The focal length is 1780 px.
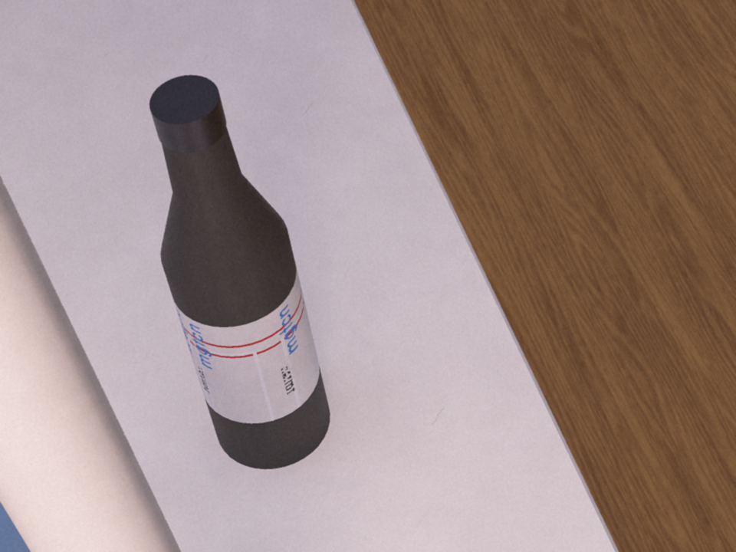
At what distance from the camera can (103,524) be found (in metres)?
0.55

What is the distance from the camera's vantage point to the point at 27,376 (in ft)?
1.62

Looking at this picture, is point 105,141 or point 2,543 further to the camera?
point 105,141

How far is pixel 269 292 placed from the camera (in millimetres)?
810

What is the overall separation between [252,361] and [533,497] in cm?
15.6

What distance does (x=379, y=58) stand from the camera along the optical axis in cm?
109.6

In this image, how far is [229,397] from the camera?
0.86 meters

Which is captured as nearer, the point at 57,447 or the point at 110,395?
the point at 57,447

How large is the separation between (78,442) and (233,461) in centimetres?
39.1

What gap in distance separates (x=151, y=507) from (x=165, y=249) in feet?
0.82

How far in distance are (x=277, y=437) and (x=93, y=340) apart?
146mm

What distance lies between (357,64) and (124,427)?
0.956 feet

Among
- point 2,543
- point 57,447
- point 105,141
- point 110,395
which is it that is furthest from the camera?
point 105,141

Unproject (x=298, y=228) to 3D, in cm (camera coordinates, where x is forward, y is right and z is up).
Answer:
(101.0, -3.9, 2.7)

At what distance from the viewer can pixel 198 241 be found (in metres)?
0.79

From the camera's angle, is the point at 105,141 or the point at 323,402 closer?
the point at 323,402

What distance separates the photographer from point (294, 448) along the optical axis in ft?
2.94

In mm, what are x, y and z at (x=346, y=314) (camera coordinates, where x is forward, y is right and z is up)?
(964, -12, -21)

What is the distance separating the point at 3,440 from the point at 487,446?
423mm

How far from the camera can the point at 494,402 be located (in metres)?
0.91

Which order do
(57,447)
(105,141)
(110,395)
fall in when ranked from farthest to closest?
(105,141), (110,395), (57,447)

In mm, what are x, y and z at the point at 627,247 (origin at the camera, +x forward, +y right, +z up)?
(2166, 316, 35)

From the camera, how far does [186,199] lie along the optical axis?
2.546 ft
